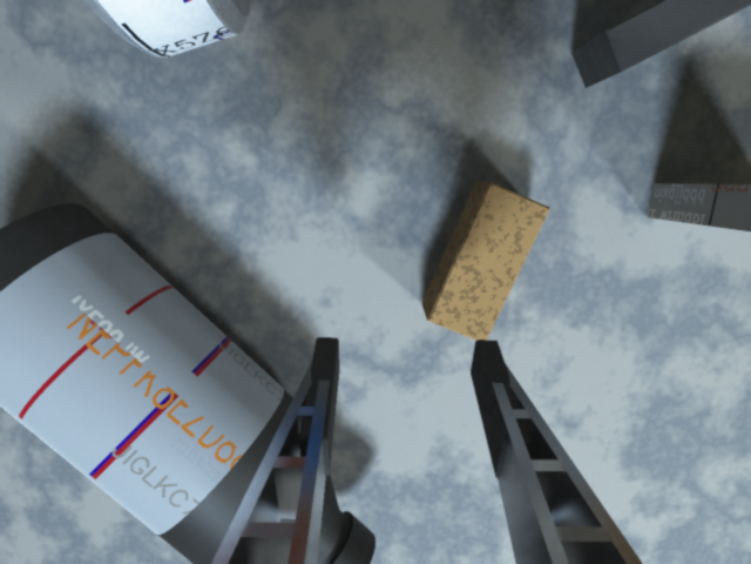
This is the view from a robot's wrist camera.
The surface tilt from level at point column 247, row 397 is 69°.
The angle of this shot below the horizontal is 78°.
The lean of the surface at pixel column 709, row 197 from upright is 0°.
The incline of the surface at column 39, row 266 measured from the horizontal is 46°.
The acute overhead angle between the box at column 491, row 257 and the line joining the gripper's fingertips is 69°.
